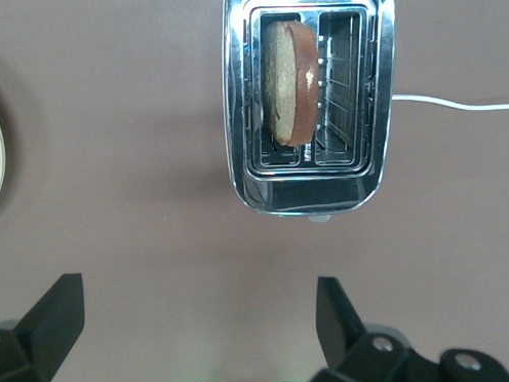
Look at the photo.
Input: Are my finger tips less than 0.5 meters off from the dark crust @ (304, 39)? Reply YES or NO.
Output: YES
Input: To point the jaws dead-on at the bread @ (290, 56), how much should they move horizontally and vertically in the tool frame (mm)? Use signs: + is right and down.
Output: [+61, -108]
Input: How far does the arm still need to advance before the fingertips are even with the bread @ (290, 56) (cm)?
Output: 16.6
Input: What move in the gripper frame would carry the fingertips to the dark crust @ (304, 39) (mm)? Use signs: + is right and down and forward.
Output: [+69, -121, +158]
